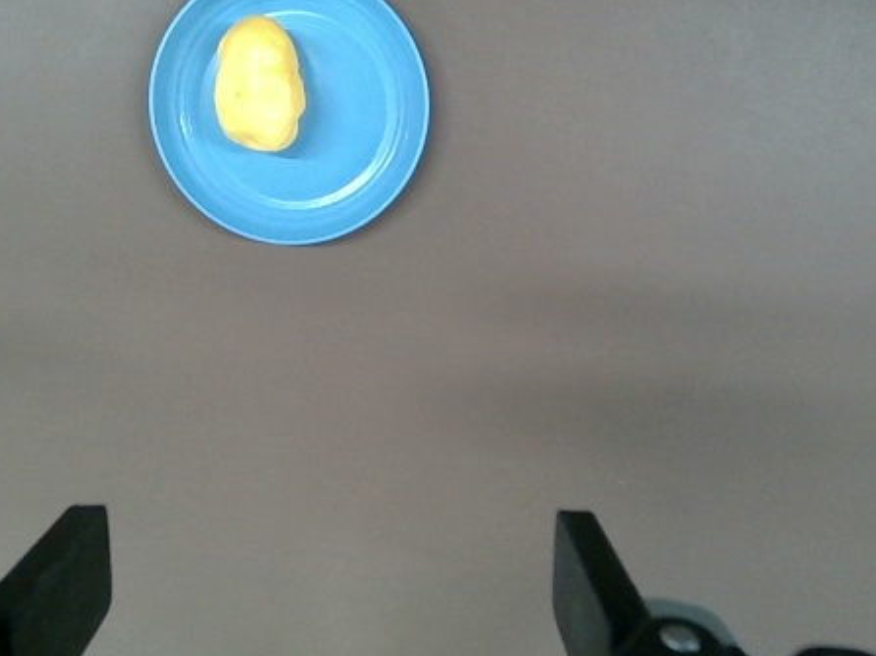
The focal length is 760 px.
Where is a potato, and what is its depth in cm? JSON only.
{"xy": [257, 85], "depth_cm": 51.0}
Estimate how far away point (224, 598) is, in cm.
64.1
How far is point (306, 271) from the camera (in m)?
0.588
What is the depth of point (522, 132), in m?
0.571
